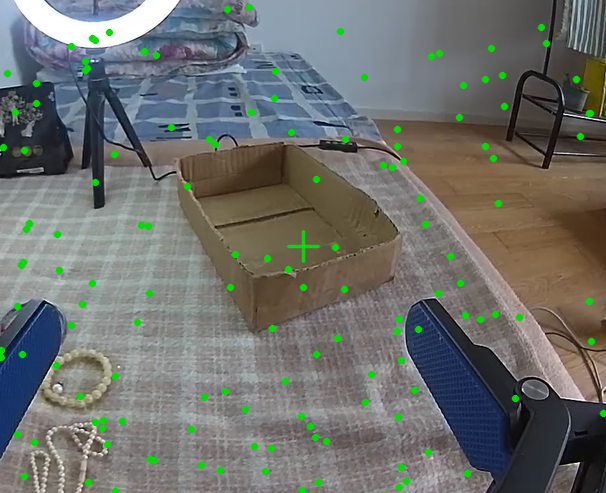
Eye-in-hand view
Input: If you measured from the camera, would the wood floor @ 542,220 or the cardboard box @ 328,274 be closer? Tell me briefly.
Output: It looks like the cardboard box is nearer.
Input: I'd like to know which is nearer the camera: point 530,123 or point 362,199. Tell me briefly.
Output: It looks like point 362,199 is nearer.
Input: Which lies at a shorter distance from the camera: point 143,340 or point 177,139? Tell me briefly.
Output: Closer: point 143,340
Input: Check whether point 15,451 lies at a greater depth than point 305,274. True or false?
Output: false
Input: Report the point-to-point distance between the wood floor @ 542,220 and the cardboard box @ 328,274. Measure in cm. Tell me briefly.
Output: About 120.2 cm.
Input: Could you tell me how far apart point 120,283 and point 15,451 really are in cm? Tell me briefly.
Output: Roughly 20.7 cm in a straight line.
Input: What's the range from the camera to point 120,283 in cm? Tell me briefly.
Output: The camera is 38.8 cm from point 120,283.
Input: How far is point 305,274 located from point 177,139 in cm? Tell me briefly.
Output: Around 46.9 cm.
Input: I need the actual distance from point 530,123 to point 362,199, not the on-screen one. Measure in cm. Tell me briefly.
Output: The distance is about 207.9 cm.
